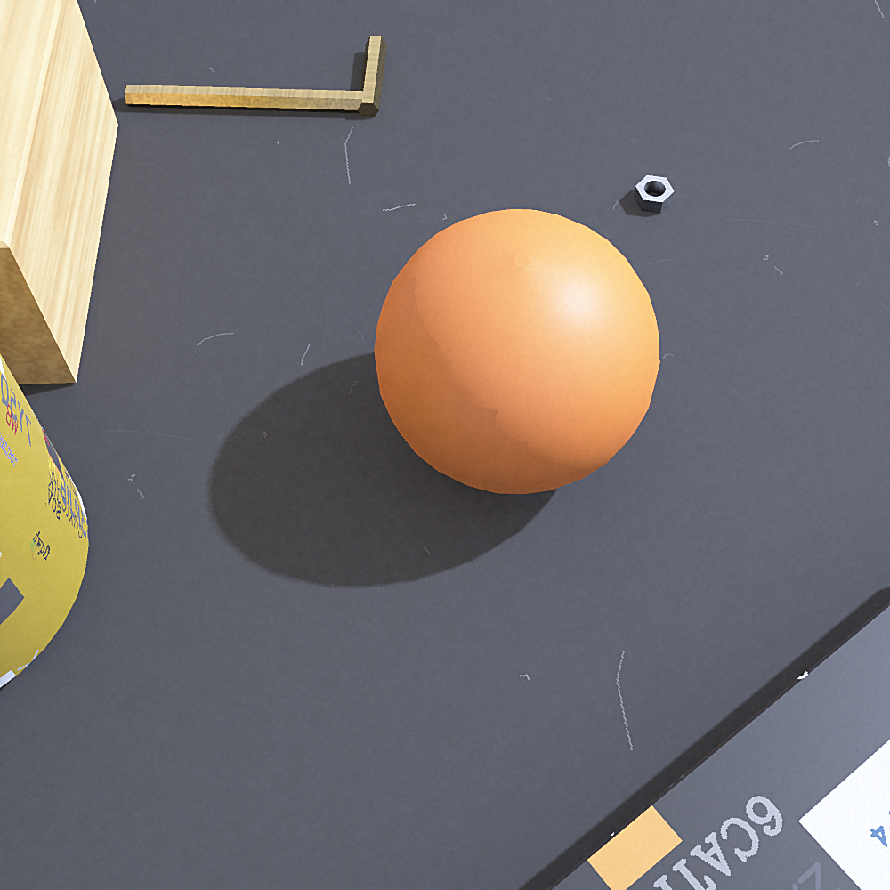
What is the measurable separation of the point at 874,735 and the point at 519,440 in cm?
9.4

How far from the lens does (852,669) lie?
0.252m

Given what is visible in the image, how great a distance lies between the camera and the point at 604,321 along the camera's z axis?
257 mm

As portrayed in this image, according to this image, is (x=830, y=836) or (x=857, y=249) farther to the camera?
(x=857, y=249)

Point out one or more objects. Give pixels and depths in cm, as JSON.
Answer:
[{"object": "ball", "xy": [517, 351], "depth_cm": 25.2}, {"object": "nut", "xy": [653, 187], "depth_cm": 35.3}]

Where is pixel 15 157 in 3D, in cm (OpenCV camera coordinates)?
(-10.2, -6.9, 28.9)

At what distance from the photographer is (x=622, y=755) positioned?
269mm

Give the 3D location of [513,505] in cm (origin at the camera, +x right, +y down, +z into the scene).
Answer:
(1.7, 1.5, 30.2)

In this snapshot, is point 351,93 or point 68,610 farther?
point 351,93

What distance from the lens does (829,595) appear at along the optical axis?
0.288 meters

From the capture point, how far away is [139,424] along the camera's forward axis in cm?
31.6

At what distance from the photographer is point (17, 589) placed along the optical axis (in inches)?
10.13

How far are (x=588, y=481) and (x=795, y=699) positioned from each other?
0.262ft

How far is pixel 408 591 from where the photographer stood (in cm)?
29.1

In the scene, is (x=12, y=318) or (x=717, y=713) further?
(x=12, y=318)

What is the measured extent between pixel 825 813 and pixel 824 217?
0.181 metres

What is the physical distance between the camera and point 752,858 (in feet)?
0.764

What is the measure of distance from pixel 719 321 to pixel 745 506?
57mm
